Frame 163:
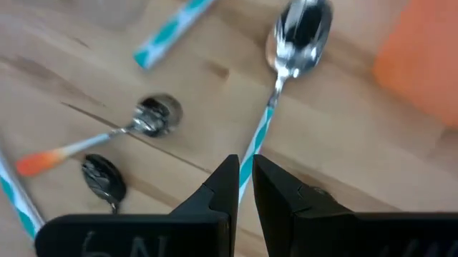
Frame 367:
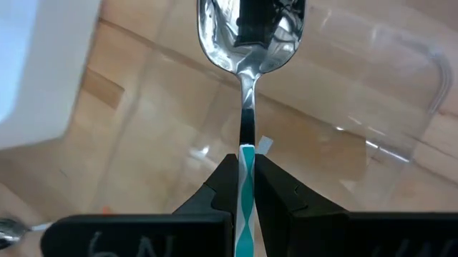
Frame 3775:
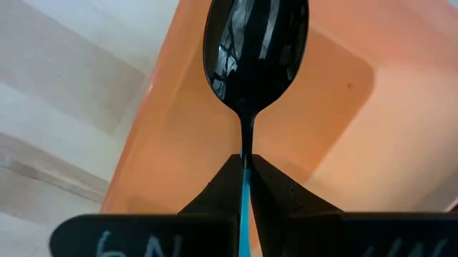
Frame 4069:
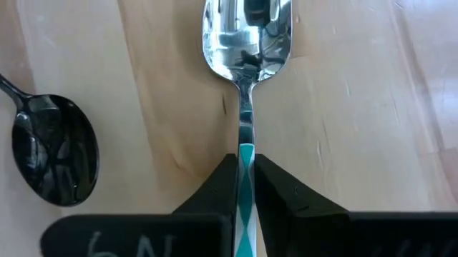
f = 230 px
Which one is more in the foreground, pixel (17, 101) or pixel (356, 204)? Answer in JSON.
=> {"result": "pixel (17, 101)"}
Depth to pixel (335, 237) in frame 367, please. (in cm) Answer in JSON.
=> {"result_cm": 4.2}
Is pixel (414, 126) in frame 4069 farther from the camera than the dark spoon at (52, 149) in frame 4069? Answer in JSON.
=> {"result": true}
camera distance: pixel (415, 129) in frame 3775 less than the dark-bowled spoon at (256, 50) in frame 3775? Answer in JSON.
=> {"result": false}
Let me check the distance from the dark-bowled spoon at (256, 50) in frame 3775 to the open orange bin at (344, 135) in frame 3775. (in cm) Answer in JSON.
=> {"result_cm": 10.3}
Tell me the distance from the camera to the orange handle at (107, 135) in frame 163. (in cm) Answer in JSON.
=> {"result_cm": 20.3}
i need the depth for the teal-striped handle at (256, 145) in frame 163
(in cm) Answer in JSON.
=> {"result_cm": 19.2}
